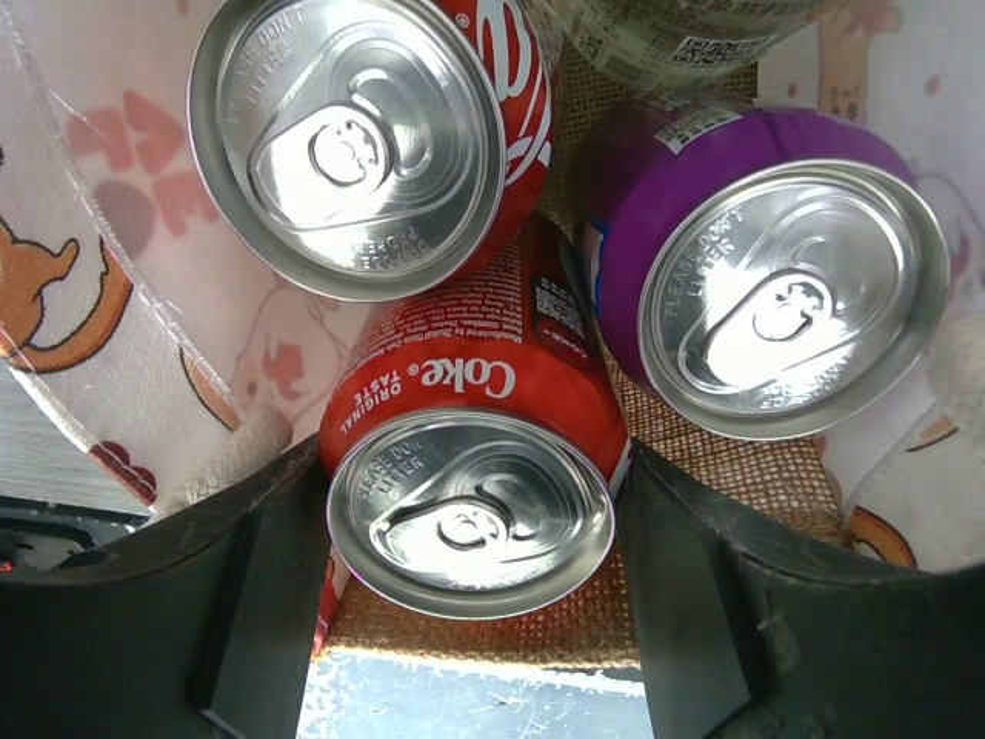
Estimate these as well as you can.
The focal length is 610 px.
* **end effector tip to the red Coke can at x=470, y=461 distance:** 1.8 inches
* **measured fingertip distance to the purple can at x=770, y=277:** 3.0 inches
